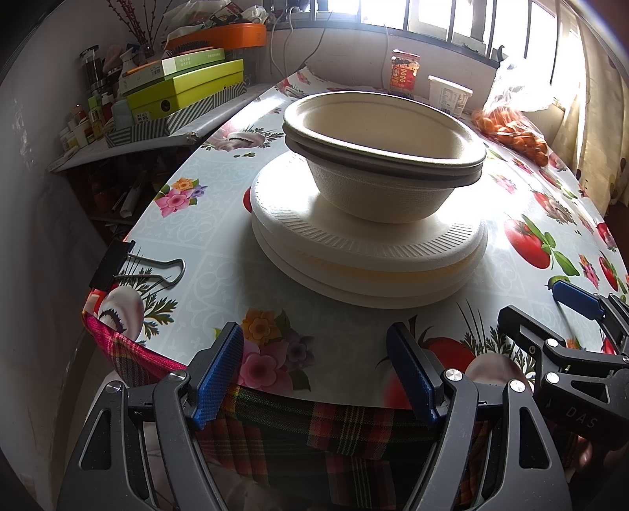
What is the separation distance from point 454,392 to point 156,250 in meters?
0.203

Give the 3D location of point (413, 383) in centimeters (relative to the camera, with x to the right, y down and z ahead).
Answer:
(4.0, 4.7, 8.1)

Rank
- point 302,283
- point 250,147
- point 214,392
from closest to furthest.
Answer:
point 214,392, point 302,283, point 250,147

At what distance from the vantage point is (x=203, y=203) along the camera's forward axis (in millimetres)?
193

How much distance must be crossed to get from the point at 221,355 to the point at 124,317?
96 mm

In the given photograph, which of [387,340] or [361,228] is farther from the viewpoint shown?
[361,228]

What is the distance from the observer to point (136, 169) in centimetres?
67.0

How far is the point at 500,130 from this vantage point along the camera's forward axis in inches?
14.27

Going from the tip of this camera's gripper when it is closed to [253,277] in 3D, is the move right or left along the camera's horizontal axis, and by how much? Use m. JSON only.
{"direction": "left", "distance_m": 0.036}

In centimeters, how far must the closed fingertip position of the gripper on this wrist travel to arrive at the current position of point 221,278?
6.5

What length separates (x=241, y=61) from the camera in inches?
17.31

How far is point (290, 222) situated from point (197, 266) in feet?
0.237

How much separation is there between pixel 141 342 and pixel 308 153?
0.144m

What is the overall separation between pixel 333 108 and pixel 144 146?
40.1 cm

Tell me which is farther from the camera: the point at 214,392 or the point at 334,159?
the point at 334,159

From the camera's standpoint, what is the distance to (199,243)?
6.43 inches

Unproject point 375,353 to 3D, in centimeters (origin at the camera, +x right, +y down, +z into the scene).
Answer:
(3.2, 4.6, 11.6)

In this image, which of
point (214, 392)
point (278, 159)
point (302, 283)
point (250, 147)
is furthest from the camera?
point (250, 147)

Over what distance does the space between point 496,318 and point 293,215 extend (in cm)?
15.1

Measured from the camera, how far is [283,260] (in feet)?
0.439

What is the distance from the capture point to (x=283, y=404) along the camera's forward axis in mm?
100

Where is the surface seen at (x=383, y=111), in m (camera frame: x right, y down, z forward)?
(0.059, -0.128, 0.168)

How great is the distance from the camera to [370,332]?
0.406 ft

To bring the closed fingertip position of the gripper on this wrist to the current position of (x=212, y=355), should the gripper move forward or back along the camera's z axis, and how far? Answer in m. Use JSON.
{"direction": "back", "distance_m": 0.044}

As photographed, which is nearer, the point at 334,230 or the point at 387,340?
the point at 387,340

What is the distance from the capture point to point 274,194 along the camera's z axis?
0.160m

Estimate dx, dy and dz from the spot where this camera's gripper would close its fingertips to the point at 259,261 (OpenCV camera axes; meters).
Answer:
(-0.034, -0.036, 0.023)
